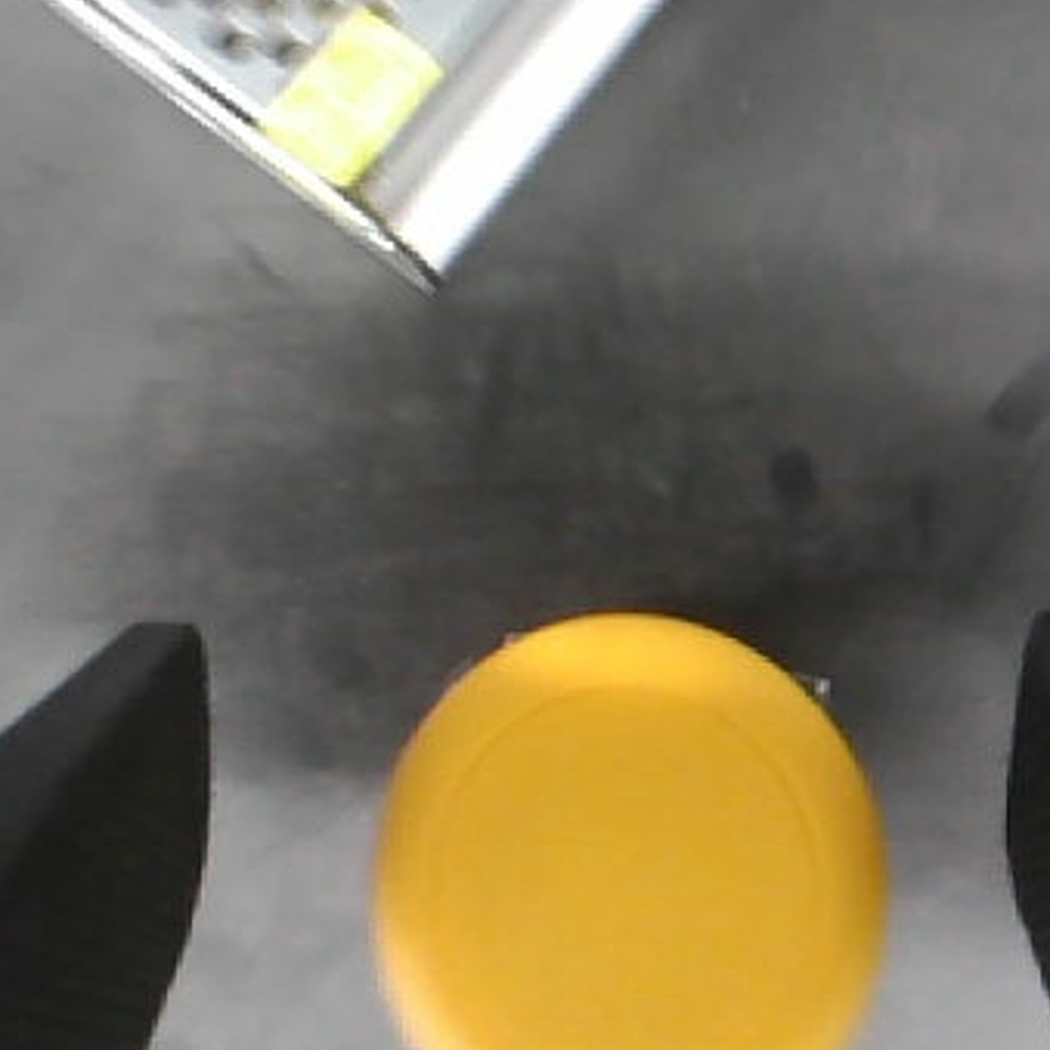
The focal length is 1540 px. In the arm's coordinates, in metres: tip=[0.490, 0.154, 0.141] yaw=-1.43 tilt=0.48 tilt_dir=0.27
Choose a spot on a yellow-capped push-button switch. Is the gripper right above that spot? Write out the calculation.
Yellow-capped push-button switch: at (636, 865)
Where the gripper would land: (611, 732)
Offset right in the image ≈ 0.003 m
Offset up in the image ≈ -0.010 m
Image right, in the arm's axes = (cos(yaw), sin(yaw)) = (cos(-1.43), sin(-1.43)) = (0.140, -0.990)
Image up, in the arm's axes = (-sin(yaw), cos(yaw)) = (0.990, 0.140)
Move = offset right × image right + offset up × image up = 0.003 × (0.140, -0.990) + (-0.010) × (0.990, 0.140) = (-0.009, -0.004) m
Goal = tip + move = (0.490, 0.154) + (-0.009, -0.004) = (0.481, 0.150) m
Distance to move = √((-0.009)² + (-0.004)²) = 0.010 m
Lined up (within 0.02 m)? 0.010 < 0.02, so yes
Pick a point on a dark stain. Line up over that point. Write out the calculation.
Dark stain: at (1036, 391)
Where the gripper would land: (611, 732)
Offset right in the image ≈ 0.050 m
Offset up in the image ≈ 0.033 m
Image right, in the arm's axes = (cos(yaw), sin(yaw)) = (cos(-1.43), sin(-1.43)) = (0.140, -0.990)
Image up, in the arm's axes = (-sin(yaw), cos(yaw)) = (0.990, 0.140)
Move = offset right × image right + offset up × image up = 0.050 × (0.140, -0.990) + 0.033 × (0.990, 0.140) = (0.040, -0.045) m
Goal = tip + move = (0.490, 0.154) + (0.040, -0.045) = (0.530, 0.109) m
Distance to move = √(0.040² + (-0.045)²) = 0.060 m
Lined up already (within 0.02 m)? 0.060 ≥ 0.02, so no
